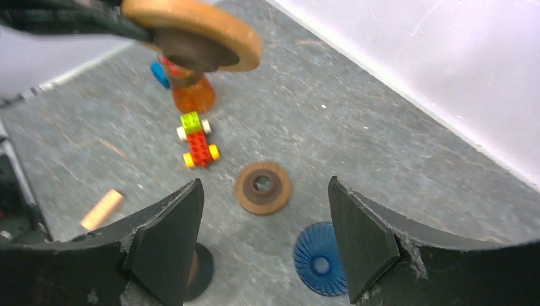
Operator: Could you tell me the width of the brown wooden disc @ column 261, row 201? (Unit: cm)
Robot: 9.9
